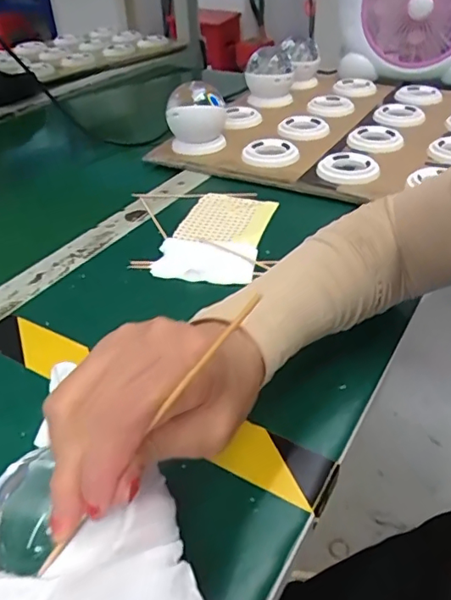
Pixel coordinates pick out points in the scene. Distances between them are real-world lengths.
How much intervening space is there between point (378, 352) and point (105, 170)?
605 millimetres

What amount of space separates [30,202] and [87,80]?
0.444m

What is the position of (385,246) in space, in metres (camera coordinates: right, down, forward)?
(0.112, -0.038, 0.367)

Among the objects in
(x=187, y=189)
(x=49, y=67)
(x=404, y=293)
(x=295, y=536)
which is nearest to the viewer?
(x=295, y=536)

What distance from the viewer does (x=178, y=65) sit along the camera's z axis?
140.5 cm

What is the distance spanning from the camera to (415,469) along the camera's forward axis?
3.999ft

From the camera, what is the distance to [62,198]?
88.6cm

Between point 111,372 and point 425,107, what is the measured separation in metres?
0.791

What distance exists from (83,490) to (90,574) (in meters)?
0.037

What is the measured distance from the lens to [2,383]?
1.272 ft

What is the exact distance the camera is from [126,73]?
1.279 m

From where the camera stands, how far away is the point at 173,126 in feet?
2.270

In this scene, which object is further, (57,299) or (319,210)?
(319,210)

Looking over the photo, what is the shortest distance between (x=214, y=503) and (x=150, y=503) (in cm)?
8.2

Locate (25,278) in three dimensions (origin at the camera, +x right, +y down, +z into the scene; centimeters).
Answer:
(-18.9, -2.0, 49.9)

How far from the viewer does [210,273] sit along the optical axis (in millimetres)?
483

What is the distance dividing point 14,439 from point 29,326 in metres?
0.119

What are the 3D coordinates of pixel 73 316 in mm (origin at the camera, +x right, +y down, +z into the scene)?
(-132, 14, 458)

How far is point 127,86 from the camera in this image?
128.2cm

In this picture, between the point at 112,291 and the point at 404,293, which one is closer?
the point at 404,293

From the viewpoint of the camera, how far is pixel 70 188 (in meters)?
0.875

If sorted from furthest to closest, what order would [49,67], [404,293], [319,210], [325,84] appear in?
[49,67]
[325,84]
[319,210]
[404,293]

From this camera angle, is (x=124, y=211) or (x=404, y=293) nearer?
(x=404, y=293)
